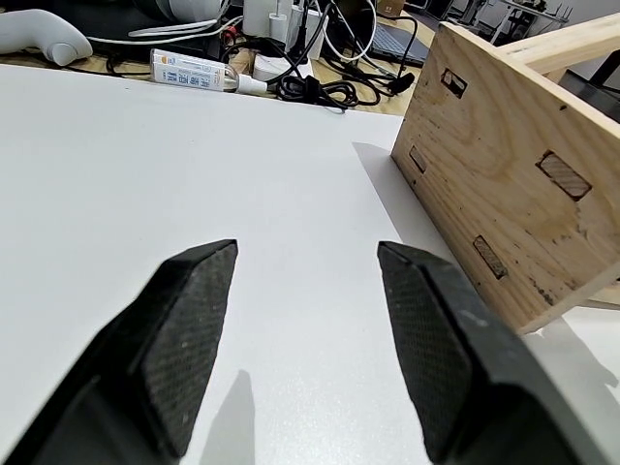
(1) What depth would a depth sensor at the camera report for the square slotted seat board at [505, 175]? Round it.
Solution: approximately 9 inches
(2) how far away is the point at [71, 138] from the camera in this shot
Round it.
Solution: approximately 10 inches
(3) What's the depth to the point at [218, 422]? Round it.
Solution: approximately 6 inches
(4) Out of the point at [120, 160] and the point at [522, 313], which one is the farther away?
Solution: the point at [120, 160]
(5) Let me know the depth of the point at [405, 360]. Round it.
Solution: approximately 3 inches
